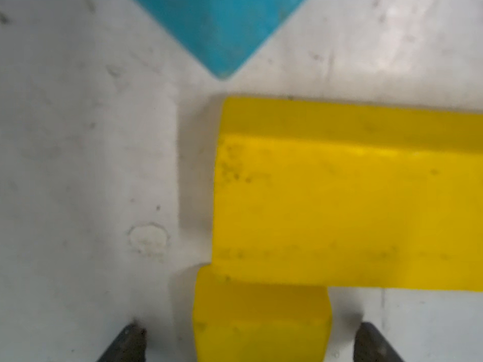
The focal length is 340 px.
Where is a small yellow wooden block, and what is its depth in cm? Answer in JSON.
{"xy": [362, 195], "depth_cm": 5.1}
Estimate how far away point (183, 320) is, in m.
0.092
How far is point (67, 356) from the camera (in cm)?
9.9
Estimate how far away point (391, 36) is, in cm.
5.2
